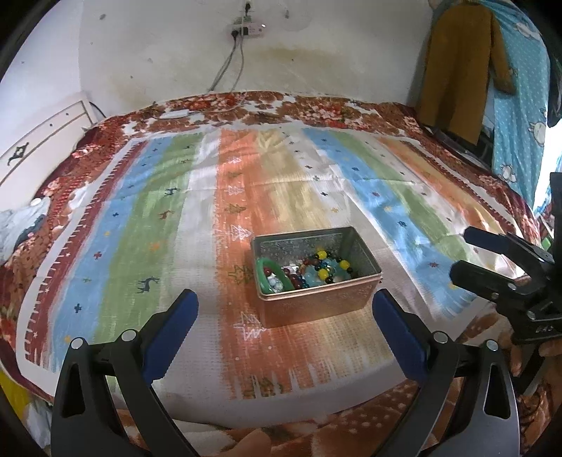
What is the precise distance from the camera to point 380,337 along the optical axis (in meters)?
0.23

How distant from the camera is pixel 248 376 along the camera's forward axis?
189mm

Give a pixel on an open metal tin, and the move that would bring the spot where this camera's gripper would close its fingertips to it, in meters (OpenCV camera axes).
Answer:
[316,309], offset (0.035, 0.052, 0.100)

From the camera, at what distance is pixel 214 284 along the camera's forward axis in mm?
272

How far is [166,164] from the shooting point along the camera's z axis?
51.2 cm

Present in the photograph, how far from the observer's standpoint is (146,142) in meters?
0.64

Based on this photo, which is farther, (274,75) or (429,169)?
(274,75)

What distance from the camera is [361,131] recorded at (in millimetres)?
879

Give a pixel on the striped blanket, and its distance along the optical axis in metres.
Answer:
[168, 225], 0.348 metres

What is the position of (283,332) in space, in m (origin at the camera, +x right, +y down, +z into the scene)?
(-0.002, 0.116, 0.233)

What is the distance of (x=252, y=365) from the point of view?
0.652 ft

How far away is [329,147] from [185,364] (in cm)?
69.0

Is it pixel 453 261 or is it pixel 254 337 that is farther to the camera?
pixel 453 261

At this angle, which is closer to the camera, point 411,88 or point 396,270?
point 396,270

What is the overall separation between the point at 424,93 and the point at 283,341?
4.618 ft

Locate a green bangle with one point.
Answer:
[261, 272]

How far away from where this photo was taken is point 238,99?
91.5cm

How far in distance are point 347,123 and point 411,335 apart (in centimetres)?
104.7

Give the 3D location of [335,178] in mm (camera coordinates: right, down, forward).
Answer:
(123, -130, 503)

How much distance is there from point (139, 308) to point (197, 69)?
3.664 ft
